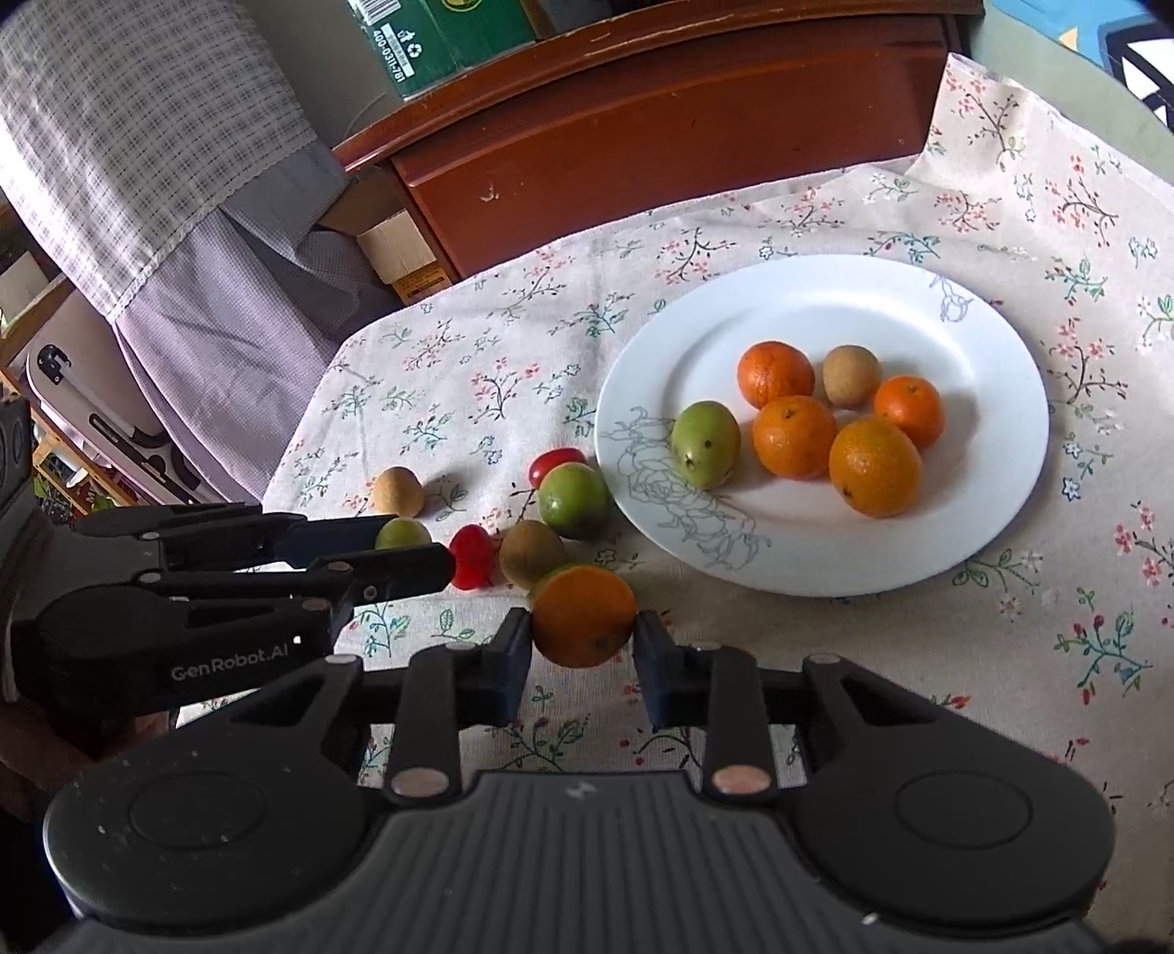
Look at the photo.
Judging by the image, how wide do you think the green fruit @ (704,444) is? 2.9 centimeters
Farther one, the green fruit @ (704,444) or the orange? the green fruit
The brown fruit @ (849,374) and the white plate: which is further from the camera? the white plate
